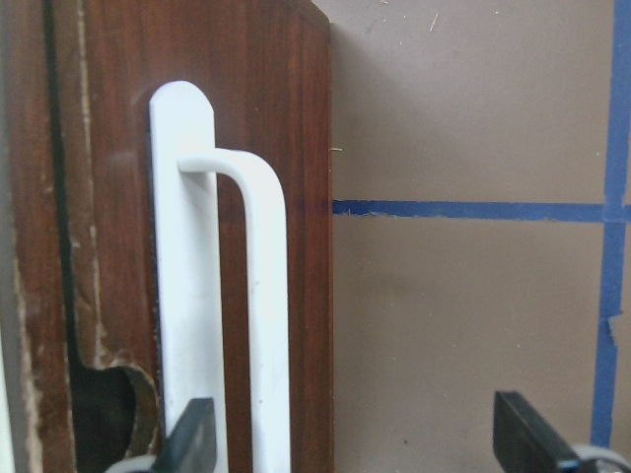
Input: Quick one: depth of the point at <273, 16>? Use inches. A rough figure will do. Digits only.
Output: 8
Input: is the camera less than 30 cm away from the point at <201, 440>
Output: yes
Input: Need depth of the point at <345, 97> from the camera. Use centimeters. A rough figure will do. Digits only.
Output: 29
